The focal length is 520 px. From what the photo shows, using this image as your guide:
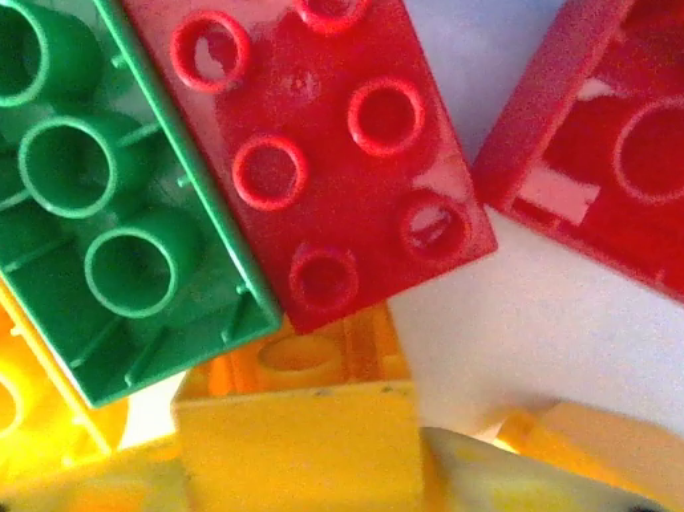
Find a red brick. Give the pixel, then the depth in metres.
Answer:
(314, 146), 0.068 metres

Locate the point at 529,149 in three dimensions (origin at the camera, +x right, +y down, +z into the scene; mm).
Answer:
(24, -13, 67)

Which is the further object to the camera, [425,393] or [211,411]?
[425,393]

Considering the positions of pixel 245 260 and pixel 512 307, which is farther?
pixel 512 307

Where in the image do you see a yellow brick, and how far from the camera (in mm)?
[287,451], 68 mm

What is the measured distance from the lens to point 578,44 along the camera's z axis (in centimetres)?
6.7

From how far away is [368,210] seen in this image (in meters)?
0.071

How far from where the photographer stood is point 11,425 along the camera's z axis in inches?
3.02

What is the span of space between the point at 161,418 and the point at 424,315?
5.6 centimetres

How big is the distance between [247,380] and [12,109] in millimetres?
52

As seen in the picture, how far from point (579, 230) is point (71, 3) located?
0.079 metres

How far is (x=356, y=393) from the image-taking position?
2.59 inches

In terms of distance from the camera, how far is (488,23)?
3.24 inches

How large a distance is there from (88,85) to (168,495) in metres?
0.057

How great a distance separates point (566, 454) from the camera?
8.7 centimetres

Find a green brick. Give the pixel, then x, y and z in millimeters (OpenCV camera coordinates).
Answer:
[88, 199], at (-35, -8, 70)

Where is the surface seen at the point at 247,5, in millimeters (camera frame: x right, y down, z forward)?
(-11, -30, 63)

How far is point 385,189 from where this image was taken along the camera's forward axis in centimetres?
7.0

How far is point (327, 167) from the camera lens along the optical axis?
69 mm
